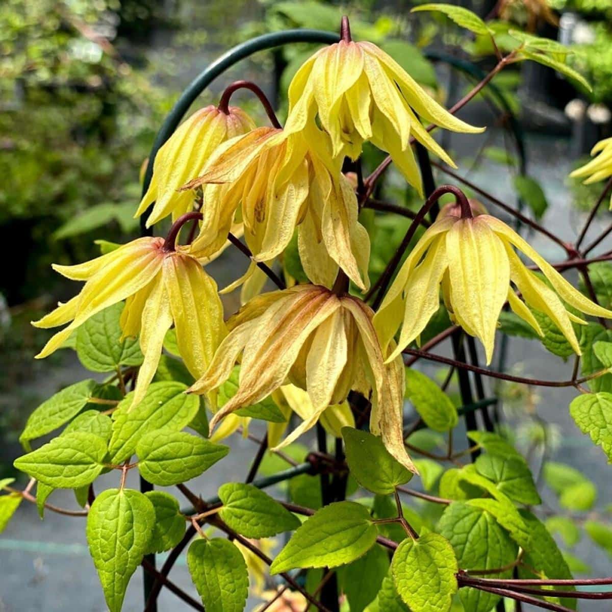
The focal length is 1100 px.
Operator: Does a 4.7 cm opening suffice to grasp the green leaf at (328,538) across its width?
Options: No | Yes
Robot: Yes
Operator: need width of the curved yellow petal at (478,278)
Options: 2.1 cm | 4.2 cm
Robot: 2.1 cm
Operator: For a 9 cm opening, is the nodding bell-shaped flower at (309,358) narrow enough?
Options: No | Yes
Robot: Yes
